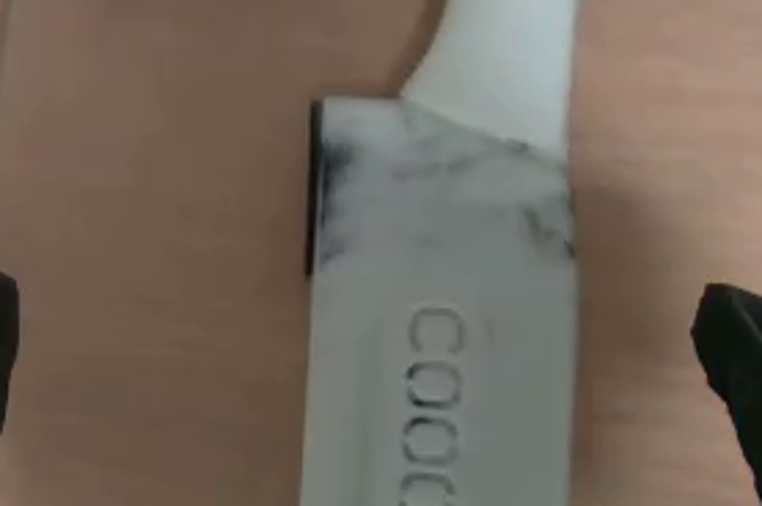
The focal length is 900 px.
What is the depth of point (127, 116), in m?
0.182
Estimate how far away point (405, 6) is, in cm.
18.8
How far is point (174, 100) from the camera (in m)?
0.183
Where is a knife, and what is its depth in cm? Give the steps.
Location: (455, 468)
Edges: (311, 312), (575, 325)
Size in the image = √((575 - 311)² + (325 - 312)²) = 264 px
Actual size ≈ 4.7 cm
Distance = focal length × actual size / size in the image = 900 × 4.7 / 264 = 16.0 cm
